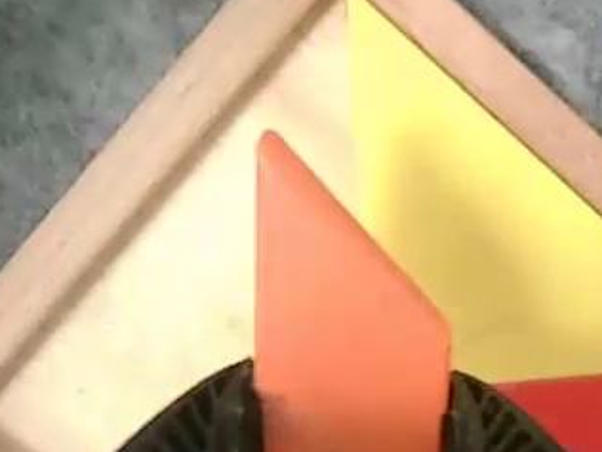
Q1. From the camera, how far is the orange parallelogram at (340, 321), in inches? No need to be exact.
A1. 5 inches.

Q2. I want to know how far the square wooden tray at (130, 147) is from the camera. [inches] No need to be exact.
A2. 6 inches.

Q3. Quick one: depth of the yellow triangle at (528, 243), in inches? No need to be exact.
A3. 6 inches.

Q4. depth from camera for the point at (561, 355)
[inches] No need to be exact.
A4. 6 inches.

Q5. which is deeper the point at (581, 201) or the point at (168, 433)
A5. The point at (581, 201).

